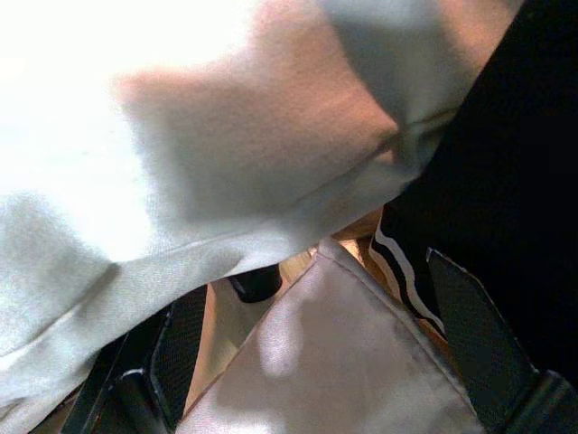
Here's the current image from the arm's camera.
Tell me how far into the scene the point at x=181, y=240 sits, measured from the camera. Say it as you would aloud. -> Seven centimetres.
Give me the depth of the point at x=202, y=62. Say it as you would aloud. -> Six centimetres.
How far from the camera would you say the point at x=312, y=168 is? Say it as you would aloud. -> Seven centimetres.
From the point at x=294, y=374, how far is the point at x=188, y=155? Say it as you would aloud. -> Ten centimetres.
How far would I have to move to get from the point at x=270, y=367 to the point at x=202, y=62 in a straight line? Say it as you would aloud. -> Eleven centimetres.
